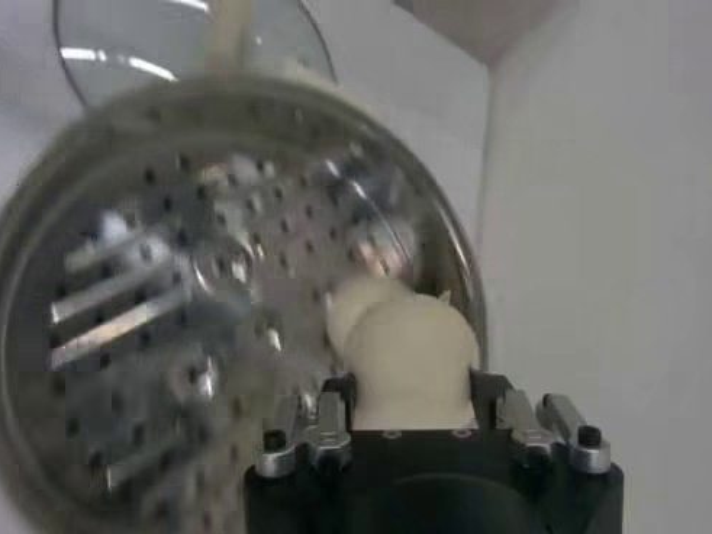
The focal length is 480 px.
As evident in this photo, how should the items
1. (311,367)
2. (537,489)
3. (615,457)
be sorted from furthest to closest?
(615,457)
(311,367)
(537,489)

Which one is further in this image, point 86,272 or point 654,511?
point 654,511

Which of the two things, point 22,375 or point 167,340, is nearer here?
point 22,375

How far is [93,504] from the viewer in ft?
0.843

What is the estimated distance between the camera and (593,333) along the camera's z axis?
1.574 feet

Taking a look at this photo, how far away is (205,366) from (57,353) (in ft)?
0.266

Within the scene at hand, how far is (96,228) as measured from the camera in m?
0.304

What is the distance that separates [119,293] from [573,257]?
0.454 meters

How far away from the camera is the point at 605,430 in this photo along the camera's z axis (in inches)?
17.27

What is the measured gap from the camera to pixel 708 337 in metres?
0.386

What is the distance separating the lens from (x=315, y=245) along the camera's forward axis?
1.219 feet

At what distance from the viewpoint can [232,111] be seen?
326 mm

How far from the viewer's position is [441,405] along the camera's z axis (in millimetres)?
212

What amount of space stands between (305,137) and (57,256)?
178mm

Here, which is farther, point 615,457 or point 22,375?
point 615,457

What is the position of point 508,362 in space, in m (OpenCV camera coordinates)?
(0.184, 0.115, 0.563)

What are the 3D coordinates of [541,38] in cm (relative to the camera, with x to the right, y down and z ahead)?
(27.2, -33.5, 68.3)

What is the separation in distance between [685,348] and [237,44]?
51.2 cm

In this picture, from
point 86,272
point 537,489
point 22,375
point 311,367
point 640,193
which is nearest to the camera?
point 537,489

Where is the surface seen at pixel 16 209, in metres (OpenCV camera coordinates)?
(-0.153, -0.026, 0.228)

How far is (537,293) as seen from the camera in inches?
21.92

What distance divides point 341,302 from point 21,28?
0.393 metres

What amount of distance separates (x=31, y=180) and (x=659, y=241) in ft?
1.635
